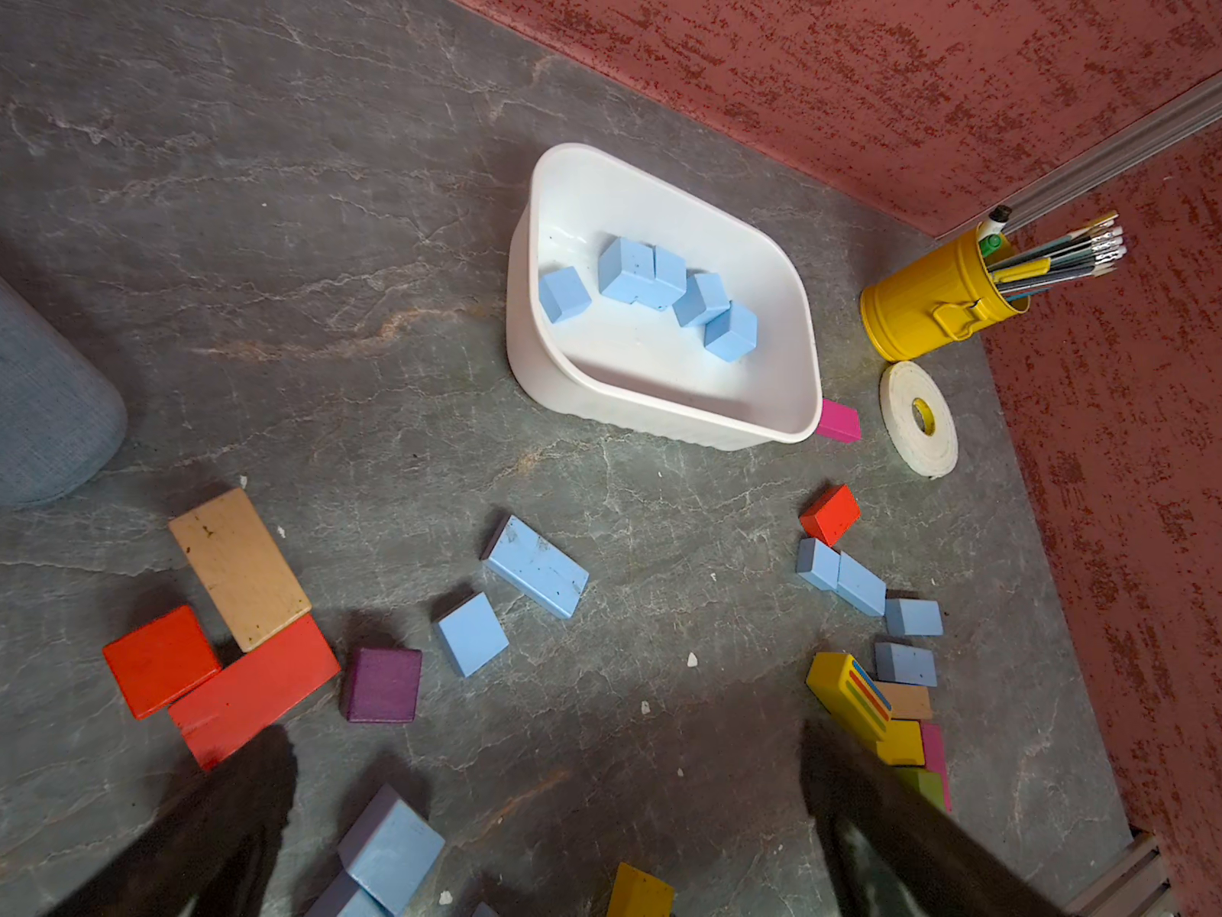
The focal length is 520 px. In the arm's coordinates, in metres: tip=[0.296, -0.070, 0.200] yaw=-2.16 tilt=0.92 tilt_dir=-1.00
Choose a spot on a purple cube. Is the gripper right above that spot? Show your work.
Purple cube: at (379, 698)
Where the gripper would land: (381, 692)
Error right in the image ≈ -0.002 m
Error up in the image ≈ -0.002 m
Image right, in the arm's axes = (cos(yaw), sin(yaw)) = (cos(-2.16), sin(-2.16)) = (-0.556, -0.831)
Image up, in the arm's axes = (-sin(yaw), cos(yaw)) = (0.831, -0.556)
Move = error right × image right + error up × image up = -0.002 × (-0.556, -0.831) + (-0.002) × (0.831, -0.556) = (-0.001, 0.003) m
Goal = tip + move = (0.296, -0.070) + (-0.001, 0.003) = (0.295, -0.067) m
Length of the move = √((-0.001)² + 0.003²) = 0.003 m
Lined up (within 0.02 m)? 0.003 < 0.02, so yes
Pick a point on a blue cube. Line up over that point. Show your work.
Blue cube: at (470, 628)
Where the gripper would land: (381, 692)
Error right in the image ≈ 0.045 m
Error up in the image ≈ 0.026 m
Image right, in the arm's axes = (cos(yaw), sin(yaw)) = (cos(-2.16), sin(-2.16)) = (-0.556, -0.831)
Image up, in the arm's axes = (-sin(yaw), cos(yaw)) = (0.831, -0.556)
Move = error right × image right + error up × image up = 0.045 × (-0.556, -0.831) + 0.026 × (0.831, -0.556) = (-0.003, -0.052) m
Goal = tip + move = (0.296, -0.070) + (-0.003, -0.052) = (0.293, -0.122) m
Length of the move = √((-0.003)² + (-0.052)²) = 0.052 m
Already lined up (within 0.02 m)? 0.052 ≥ 0.02, so no
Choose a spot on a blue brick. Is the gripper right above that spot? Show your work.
Blue brick: at (521, 555)
Where the gripper would land: (381, 692)
Error right in the image ≈ 0.073 m
Error up in the image ≈ 0.064 m
Image right, in the arm's axes = (cos(yaw), sin(yaw)) = (cos(-2.16), sin(-2.16)) = (-0.556, -0.831)
Image up, in the arm's axes = (-sin(yaw), cos(yaw)) = (0.831, -0.556)
Move = error right × image right + error up × image up = 0.073 × (-0.556, -0.831) + 0.064 × (0.831, -0.556) = (0.013, -0.096) m
Goal = tip + move = (0.296, -0.070) + (0.013, -0.096) = (0.309, -0.166) m
Length of the move = √(0.013² + (-0.096)²) = 0.097 m
Lined up (within 0.02 m)? 0.097 ≥ 0.02, so no
